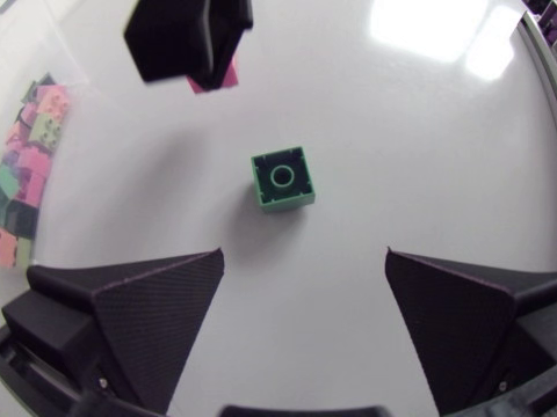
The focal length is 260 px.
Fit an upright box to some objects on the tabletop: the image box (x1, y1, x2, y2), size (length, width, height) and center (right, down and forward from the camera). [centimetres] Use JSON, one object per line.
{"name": "green toy block", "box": [252, 147, 316, 213], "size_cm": [3.5, 3.3, 2.3], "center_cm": [0.3, -1.5, 15.8]}

